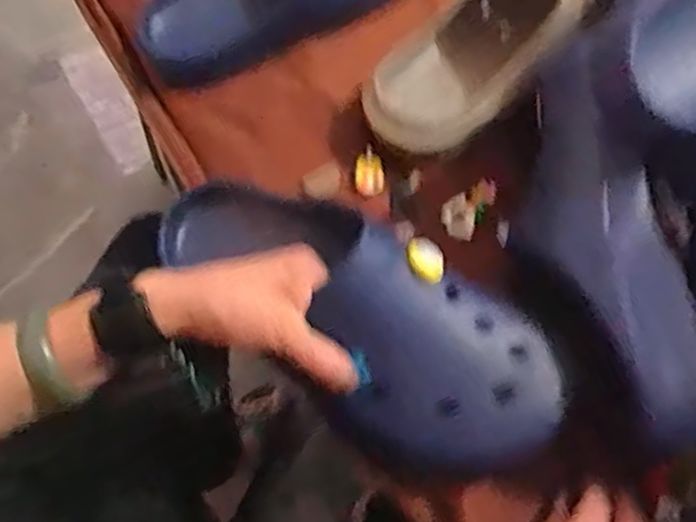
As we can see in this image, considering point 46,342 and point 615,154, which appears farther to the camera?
point 615,154

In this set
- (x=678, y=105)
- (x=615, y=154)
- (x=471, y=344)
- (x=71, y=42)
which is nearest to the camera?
(x=678, y=105)

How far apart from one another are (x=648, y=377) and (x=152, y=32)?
0.463 metres

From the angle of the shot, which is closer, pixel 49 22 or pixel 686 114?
pixel 686 114

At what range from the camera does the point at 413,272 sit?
0.414 metres

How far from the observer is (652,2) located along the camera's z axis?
0.365 metres

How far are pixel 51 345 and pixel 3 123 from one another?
3.432ft

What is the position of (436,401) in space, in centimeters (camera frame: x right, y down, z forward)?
(5.4, 8.7, 41.5)

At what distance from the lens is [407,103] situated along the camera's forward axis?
0.543 metres

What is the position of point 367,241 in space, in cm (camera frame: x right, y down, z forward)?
(1.2, -1.2, 40.7)

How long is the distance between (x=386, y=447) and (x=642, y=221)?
0.211m

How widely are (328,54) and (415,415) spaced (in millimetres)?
310

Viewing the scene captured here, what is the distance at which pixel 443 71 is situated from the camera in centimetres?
53.6

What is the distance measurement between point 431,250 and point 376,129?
0.167m

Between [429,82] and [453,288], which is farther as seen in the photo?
[429,82]

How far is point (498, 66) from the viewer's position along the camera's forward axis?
0.522m

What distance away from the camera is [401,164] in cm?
53.8

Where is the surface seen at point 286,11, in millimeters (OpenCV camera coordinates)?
(-51, -208, 562)

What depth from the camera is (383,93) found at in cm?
54.7

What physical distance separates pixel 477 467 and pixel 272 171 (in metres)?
0.286

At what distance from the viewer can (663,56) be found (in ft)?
1.210

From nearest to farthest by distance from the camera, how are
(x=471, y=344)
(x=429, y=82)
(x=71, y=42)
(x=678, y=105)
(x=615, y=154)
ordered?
(x=678, y=105) < (x=471, y=344) < (x=615, y=154) < (x=429, y=82) < (x=71, y=42)

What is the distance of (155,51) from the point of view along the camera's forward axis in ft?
1.879
